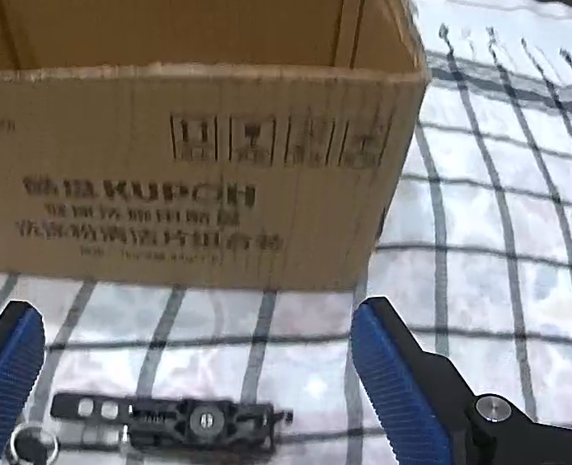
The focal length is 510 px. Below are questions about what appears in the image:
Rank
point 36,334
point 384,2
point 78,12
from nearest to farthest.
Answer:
1. point 36,334
2. point 384,2
3. point 78,12

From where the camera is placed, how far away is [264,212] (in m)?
0.221

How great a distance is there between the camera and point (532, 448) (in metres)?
0.074

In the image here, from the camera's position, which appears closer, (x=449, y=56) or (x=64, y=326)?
(x=64, y=326)

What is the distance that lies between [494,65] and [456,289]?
268 mm

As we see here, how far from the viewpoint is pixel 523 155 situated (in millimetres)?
373

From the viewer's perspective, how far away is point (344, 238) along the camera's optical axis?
0.240 metres

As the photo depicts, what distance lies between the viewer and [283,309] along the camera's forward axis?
278 mm

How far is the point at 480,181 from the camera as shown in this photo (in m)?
0.351

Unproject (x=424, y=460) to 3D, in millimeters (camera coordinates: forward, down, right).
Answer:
(82, 41, 26)

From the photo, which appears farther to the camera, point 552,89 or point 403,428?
point 552,89

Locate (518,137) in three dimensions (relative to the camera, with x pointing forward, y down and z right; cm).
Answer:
(38.7, -7.2, 19.6)

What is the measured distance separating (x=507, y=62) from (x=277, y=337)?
37.1 centimetres

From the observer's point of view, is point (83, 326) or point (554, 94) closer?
point (83, 326)

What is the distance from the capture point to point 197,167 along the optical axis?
0.196m

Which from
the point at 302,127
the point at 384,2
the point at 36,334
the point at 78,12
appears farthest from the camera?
the point at 78,12

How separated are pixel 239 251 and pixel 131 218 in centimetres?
5.5

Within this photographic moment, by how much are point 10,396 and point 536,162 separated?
1.282 feet

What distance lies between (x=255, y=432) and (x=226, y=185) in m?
0.108

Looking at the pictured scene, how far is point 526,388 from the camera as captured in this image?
0.844 ft

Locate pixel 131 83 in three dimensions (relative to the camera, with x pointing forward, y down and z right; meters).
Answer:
(0.160, -0.050, -0.051)

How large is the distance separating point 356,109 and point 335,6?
0.481 feet

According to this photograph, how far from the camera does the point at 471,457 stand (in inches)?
2.99
